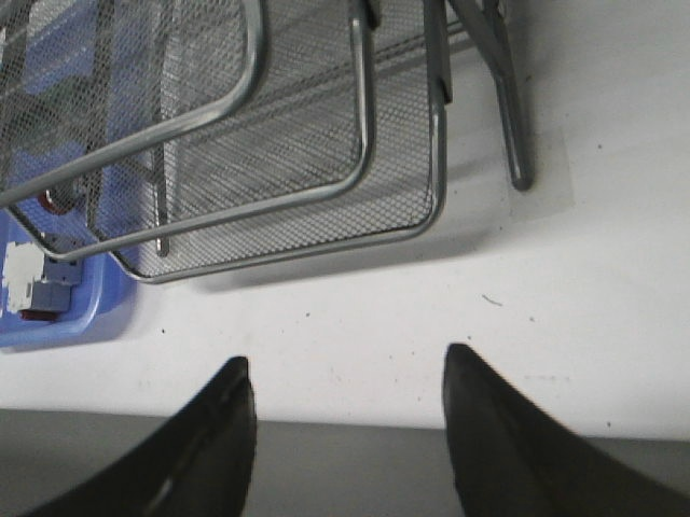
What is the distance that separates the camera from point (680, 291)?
0.22m

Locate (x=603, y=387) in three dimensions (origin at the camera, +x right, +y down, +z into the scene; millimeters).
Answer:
(112, 61, 230)

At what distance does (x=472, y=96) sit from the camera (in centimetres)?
29.0

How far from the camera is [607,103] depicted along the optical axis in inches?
9.81

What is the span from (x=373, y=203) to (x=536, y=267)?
0.09 metres

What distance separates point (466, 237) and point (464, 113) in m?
0.07

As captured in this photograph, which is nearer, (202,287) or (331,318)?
(331,318)

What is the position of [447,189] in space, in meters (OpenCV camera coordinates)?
(0.058, -0.031, 0.289)

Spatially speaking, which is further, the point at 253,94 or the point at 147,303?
the point at 147,303

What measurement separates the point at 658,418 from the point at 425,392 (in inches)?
4.09

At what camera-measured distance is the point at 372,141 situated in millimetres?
189

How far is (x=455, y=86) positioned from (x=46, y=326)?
0.38 meters

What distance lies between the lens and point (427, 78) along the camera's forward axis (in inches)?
8.85

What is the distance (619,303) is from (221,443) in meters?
0.20

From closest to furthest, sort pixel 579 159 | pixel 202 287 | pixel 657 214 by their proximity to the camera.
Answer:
pixel 657 214 → pixel 579 159 → pixel 202 287

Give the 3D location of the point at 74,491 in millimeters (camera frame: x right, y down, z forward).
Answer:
(-34, 31, 68)

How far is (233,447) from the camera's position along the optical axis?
0.303 feet

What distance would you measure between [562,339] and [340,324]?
124mm

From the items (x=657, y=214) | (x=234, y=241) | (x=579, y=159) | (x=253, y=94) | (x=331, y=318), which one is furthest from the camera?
(x=234, y=241)

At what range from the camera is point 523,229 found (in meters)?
0.26

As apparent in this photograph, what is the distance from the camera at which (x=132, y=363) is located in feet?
1.40

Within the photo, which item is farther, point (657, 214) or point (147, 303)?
point (147, 303)

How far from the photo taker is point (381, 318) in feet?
0.98
